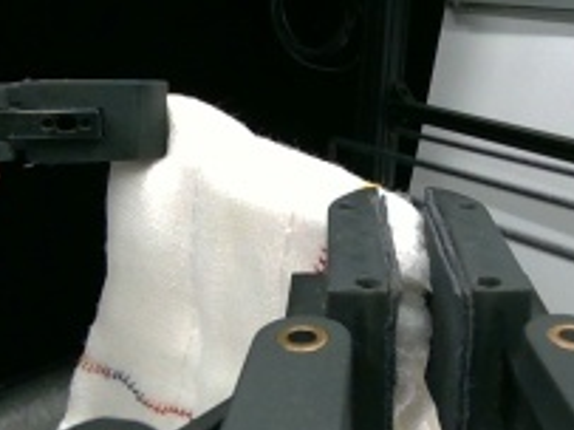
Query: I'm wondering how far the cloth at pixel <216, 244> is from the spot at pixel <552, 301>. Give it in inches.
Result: 58.8 inches.
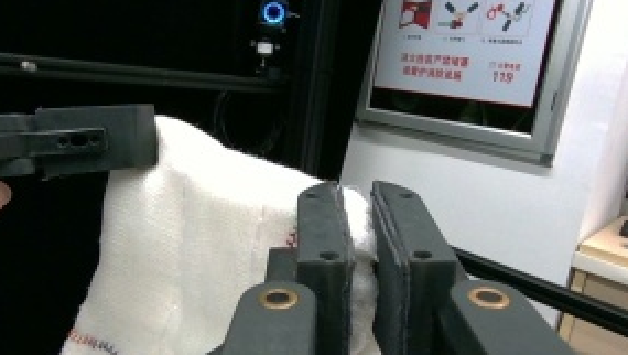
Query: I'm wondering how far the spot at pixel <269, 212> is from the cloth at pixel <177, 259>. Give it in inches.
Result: 1.9 inches.
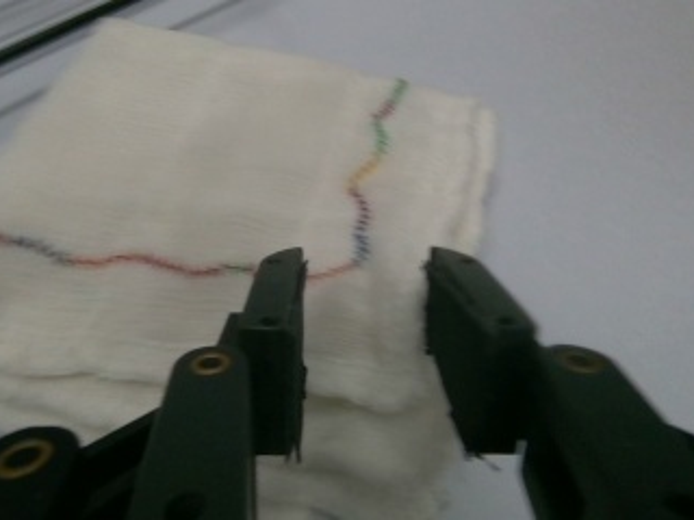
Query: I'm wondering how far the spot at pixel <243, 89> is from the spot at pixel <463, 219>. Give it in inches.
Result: 3.4 inches.
